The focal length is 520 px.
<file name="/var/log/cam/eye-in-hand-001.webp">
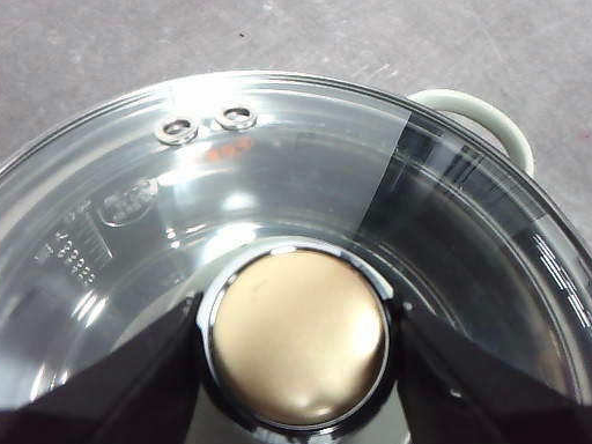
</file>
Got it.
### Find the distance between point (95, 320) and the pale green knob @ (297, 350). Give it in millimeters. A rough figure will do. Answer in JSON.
{"result_mm": 124}

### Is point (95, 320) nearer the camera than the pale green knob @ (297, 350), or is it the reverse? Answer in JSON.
{"result": "pale green knob @ (297, 350)"}

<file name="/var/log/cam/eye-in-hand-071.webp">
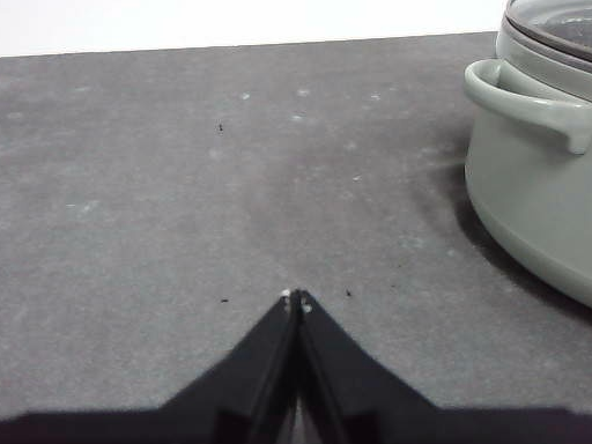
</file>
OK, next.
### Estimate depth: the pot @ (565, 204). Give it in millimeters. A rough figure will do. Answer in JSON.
{"result_mm": 259}

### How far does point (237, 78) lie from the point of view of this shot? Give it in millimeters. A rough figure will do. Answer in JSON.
{"result_mm": 618}

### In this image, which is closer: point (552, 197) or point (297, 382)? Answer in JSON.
{"result": "point (297, 382)"}

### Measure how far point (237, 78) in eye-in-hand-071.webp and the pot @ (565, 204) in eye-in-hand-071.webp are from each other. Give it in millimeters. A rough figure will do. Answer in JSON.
{"result_mm": 443}

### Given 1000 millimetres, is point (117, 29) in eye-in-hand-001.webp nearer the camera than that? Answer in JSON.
{"result": true}

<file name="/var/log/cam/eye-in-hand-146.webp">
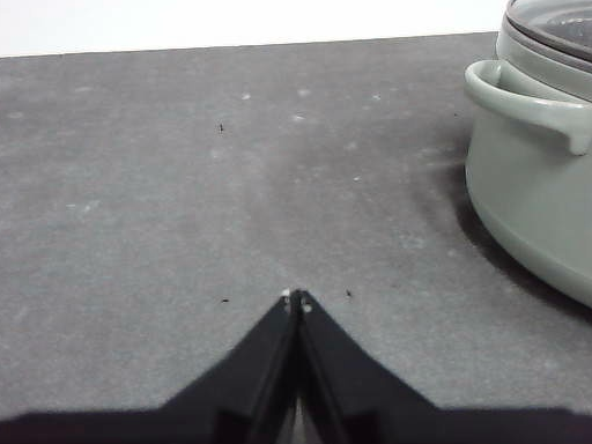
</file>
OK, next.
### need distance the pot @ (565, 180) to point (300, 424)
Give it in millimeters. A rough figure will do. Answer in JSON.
{"result_mm": 170}

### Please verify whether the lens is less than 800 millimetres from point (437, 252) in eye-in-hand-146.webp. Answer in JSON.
{"result": true}

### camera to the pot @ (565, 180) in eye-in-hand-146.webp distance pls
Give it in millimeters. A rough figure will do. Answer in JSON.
{"result_mm": 255}

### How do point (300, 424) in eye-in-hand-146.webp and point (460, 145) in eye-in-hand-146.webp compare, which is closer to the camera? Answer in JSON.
{"result": "point (300, 424) in eye-in-hand-146.webp"}

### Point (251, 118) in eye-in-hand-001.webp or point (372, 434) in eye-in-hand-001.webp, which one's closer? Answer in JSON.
{"result": "point (372, 434) in eye-in-hand-001.webp"}

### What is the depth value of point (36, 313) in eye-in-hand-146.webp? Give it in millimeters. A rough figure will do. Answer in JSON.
{"result_mm": 297}

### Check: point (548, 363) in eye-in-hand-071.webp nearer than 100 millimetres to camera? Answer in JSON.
{"result": false}

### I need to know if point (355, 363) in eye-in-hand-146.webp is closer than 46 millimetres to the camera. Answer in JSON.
{"result": false}

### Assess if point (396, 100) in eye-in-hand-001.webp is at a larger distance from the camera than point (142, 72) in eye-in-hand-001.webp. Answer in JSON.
{"result": false}

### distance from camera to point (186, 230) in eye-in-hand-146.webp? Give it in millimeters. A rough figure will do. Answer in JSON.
{"result_mm": 362}

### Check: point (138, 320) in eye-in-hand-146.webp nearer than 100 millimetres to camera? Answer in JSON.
{"result": false}

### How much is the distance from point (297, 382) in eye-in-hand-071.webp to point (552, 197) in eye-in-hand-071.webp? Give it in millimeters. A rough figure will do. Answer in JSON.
{"result_mm": 200}

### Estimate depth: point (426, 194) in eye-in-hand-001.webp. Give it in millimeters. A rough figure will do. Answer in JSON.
{"result_mm": 217}

